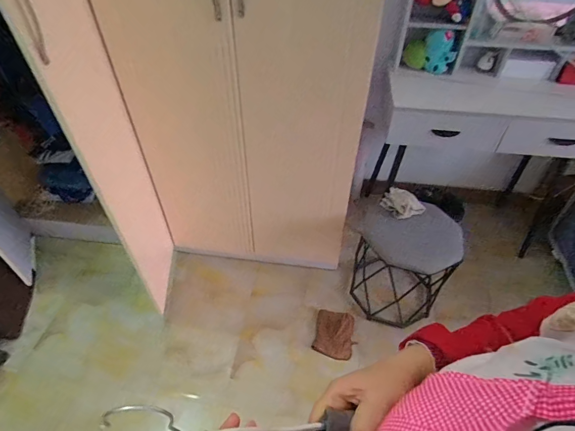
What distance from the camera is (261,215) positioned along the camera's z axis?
1.69 m

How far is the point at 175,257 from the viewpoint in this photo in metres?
1.71

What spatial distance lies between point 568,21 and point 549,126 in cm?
38.1

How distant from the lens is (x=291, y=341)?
142.6cm

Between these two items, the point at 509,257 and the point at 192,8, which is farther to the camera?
the point at 509,257

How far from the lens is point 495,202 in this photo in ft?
5.66

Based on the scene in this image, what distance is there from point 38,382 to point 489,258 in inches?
80.79

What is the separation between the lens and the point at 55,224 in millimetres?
1796

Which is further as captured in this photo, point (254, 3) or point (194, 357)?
point (194, 357)

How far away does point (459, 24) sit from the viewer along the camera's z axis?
1.29 metres

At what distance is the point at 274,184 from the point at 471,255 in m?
1.04

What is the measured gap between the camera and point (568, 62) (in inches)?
53.72

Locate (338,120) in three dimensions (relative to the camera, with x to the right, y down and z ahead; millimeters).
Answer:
(189, -351, 1300)

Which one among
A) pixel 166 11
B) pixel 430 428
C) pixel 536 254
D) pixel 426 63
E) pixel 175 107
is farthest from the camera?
pixel 536 254

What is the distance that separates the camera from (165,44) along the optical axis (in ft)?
3.60

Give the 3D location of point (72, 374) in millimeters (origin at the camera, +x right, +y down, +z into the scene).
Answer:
(-838, 620, 1373)

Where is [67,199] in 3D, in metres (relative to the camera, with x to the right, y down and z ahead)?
(-1.128, -0.082, 1.815)

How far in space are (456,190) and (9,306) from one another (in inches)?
82.49

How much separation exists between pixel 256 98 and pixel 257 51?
8.06 inches

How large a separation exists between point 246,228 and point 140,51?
87.5 cm

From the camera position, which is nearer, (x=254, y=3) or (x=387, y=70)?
(x=254, y=3)

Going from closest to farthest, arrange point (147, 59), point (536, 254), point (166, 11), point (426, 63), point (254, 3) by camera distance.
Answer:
point (254, 3) → point (166, 11) → point (147, 59) → point (426, 63) → point (536, 254)

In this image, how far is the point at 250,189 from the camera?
5.247 feet
